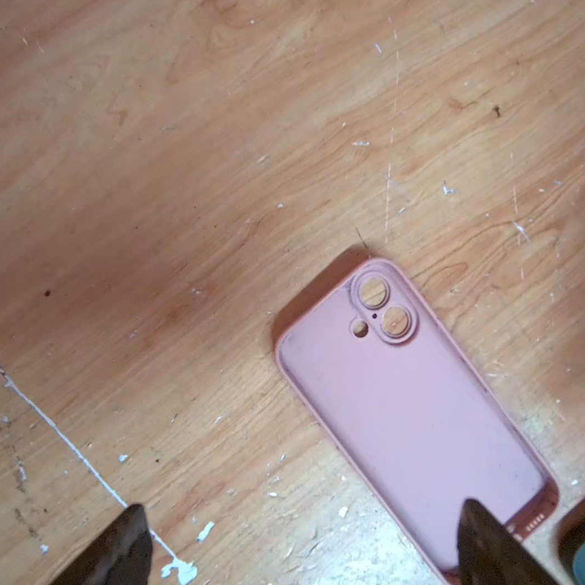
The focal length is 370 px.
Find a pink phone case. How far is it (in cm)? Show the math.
Pixel: (401, 401)
Opposite edges: (355, 467), (478, 374)
Apparent span = sqrt((478 - 355)**2 + (467 - 374)**2) = 154 px
True span ~ 7.6 cm
Distance from the camera = focal length * true span / apparent span = 370 * 7.6 / 154 = 18.3 cm
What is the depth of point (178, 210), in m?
0.18
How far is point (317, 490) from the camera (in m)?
0.19
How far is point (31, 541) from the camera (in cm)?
18.0
